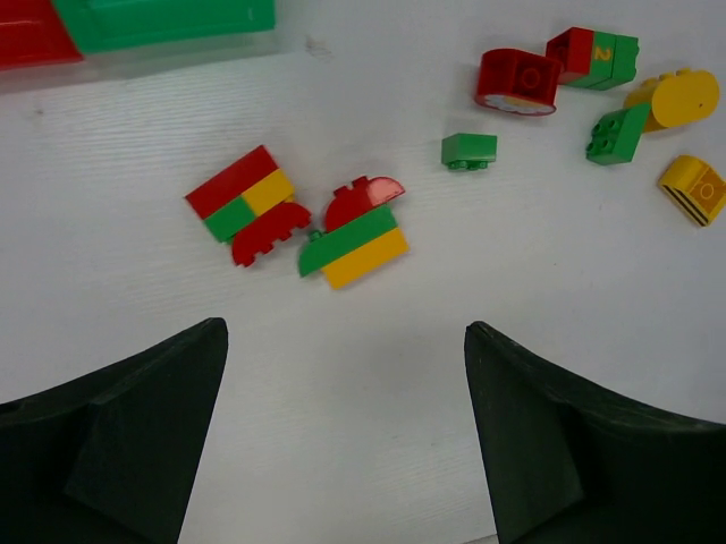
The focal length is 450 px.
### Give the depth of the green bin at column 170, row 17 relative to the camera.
Maybe 10.3 inches.

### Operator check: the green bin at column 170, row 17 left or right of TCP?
The green bin at column 170, row 17? left.

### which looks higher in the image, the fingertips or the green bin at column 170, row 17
The green bin at column 170, row 17 is higher in the image.

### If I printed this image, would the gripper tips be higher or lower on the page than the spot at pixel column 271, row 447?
The gripper tips are higher in the image.

